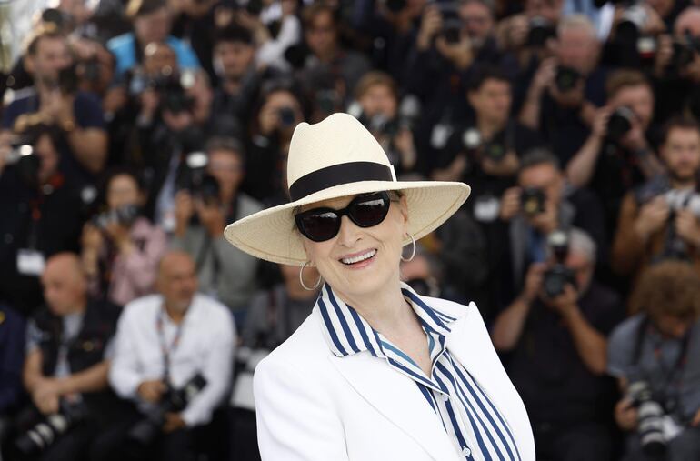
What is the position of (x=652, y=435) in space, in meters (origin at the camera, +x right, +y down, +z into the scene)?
(1.30, 0.88, 4.81)

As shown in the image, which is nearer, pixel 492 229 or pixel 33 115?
pixel 492 229

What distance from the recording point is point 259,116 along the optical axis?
281 inches

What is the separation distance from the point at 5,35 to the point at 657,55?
14.4ft

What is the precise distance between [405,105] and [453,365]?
4.66 metres

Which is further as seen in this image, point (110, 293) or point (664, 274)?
point (110, 293)

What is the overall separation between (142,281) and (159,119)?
1.36 m

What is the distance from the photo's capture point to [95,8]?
30.5ft

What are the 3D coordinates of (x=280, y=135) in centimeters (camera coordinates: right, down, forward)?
(-43, -58, 689)

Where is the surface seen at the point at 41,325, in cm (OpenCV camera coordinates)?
(-169, 52, 612)

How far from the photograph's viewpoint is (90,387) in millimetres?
6008

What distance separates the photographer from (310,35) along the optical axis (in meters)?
7.66

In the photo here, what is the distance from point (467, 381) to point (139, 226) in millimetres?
4287

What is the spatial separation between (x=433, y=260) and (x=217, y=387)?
51.8 inches

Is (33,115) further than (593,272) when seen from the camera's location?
Yes

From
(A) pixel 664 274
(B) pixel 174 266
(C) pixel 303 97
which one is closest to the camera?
(A) pixel 664 274

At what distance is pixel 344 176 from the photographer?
2.37m

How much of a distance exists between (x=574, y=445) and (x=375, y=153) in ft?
10.2

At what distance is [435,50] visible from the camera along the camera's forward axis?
727 cm

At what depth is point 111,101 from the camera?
7.85 meters

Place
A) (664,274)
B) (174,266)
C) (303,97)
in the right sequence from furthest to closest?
(303,97)
(174,266)
(664,274)

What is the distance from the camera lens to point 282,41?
8.04 m

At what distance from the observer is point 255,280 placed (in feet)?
20.8
